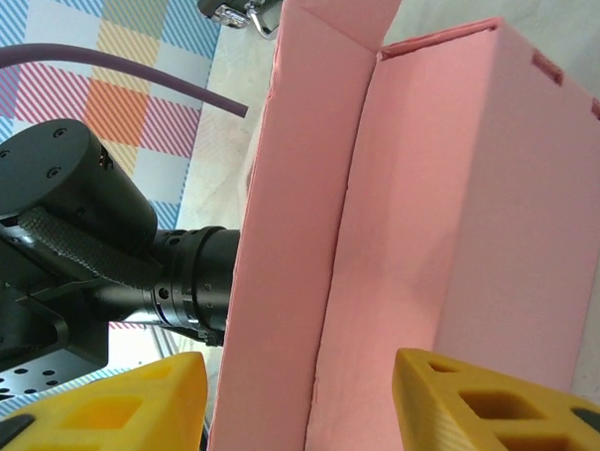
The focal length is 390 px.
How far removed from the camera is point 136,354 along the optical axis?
2.538ft

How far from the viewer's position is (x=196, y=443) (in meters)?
0.086

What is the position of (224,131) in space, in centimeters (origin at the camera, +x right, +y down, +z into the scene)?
(-10.2, -12.7, 52.7)

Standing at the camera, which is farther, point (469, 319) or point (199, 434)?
point (469, 319)

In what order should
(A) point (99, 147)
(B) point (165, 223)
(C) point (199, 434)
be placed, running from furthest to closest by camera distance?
1. (B) point (165, 223)
2. (A) point (99, 147)
3. (C) point (199, 434)

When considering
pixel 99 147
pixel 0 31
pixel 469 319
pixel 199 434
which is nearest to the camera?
pixel 199 434

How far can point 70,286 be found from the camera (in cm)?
18.6

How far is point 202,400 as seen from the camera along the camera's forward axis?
9.1 centimetres

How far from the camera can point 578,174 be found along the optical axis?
5.46 inches

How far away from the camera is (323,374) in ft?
0.422

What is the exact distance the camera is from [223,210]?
19.29 inches

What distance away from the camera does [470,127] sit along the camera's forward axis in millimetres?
104

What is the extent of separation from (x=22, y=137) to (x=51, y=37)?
0.492m

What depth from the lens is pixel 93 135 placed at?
0.164 m

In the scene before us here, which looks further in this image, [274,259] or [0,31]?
[0,31]

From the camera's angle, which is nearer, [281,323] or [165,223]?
[281,323]

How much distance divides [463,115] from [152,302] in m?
0.170

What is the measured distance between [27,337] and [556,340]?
0.237 m

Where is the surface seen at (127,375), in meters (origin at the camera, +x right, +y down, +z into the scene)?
(-0.034, 0.030, 0.076)

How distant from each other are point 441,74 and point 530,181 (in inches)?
1.71

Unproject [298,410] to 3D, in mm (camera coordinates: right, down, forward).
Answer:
(-1, 61, 128)

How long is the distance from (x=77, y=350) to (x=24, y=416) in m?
0.160

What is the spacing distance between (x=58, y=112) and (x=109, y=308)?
0.497 metres
